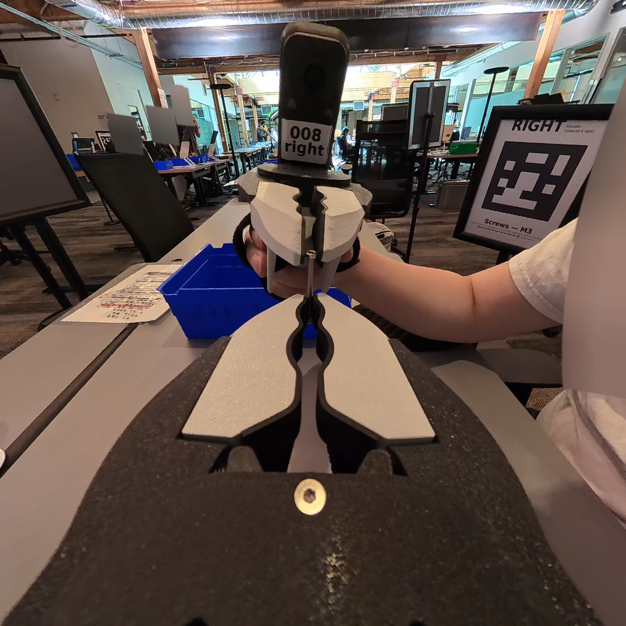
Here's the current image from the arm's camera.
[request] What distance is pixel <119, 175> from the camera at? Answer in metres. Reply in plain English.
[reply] Pixel <119, 175> is at a depth of 1.046m.
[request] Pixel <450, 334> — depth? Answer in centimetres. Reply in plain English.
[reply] Pixel <450, 334> lies at roughly 34.8cm from the camera.
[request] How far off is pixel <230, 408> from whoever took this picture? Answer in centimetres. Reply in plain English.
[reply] Pixel <230, 408> sits 7.0cm from the camera.
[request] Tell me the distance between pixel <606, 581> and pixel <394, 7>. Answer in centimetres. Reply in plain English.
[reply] The Euclidean distance from pixel <606, 581> to pixel <394, 7> measures 654.5cm.
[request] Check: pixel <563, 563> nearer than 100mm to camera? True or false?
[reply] false
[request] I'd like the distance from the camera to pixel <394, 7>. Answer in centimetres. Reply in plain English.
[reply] The depth of pixel <394, 7> is 419.0cm.
